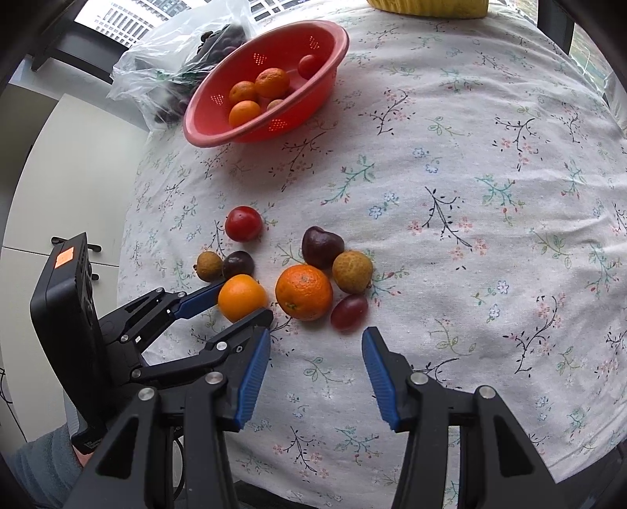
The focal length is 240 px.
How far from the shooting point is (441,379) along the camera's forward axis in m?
0.13

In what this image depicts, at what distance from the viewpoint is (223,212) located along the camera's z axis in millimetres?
231

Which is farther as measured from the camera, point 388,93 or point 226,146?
point 226,146

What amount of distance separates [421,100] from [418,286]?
16.3 centimetres

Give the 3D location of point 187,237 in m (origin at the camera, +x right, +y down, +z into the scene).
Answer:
(-0.145, -0.039, 0.247)

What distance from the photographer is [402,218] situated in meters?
0.15

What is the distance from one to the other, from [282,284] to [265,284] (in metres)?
0.05

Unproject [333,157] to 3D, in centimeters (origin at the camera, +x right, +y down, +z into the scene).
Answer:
(1.6, -9.6, 18.5)

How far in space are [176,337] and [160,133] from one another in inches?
15.75

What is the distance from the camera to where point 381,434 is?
0.475 ft

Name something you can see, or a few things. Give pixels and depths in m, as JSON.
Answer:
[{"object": "grape", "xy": [348, 311], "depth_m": 0.152}]

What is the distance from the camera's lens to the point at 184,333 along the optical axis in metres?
0.24

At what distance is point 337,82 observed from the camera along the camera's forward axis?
7.67 inches

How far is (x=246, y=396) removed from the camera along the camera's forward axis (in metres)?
0.07

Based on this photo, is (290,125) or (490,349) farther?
(290,125)

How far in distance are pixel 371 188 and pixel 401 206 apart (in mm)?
28

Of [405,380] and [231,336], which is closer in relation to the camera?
[405,380]

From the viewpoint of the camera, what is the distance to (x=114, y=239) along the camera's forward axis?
405mm
